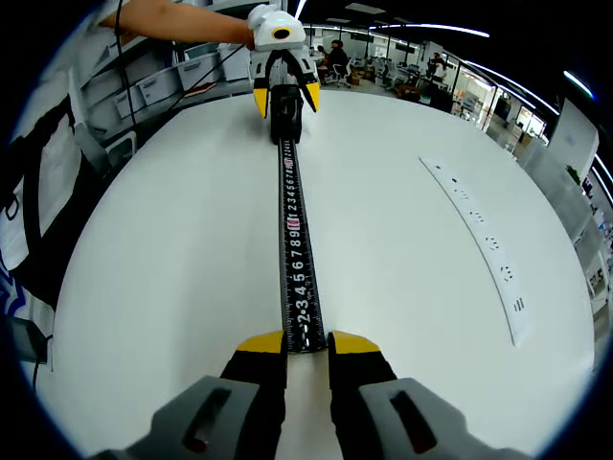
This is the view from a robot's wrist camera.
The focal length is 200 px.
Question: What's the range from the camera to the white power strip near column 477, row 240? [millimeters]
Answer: around 176 mm

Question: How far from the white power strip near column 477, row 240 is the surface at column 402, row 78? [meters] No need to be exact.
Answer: around 5.45 m

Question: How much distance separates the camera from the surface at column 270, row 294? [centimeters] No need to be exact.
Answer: around 14 cm

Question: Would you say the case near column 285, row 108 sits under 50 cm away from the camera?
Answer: yes

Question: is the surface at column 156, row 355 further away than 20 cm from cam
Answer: no

